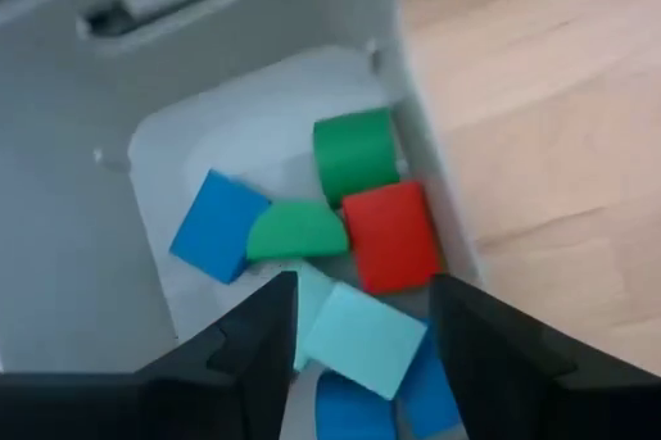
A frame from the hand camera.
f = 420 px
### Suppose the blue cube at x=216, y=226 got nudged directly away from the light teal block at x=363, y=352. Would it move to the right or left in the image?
Left.

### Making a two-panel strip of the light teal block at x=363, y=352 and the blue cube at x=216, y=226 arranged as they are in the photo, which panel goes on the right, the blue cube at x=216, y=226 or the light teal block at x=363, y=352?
The light teal block.

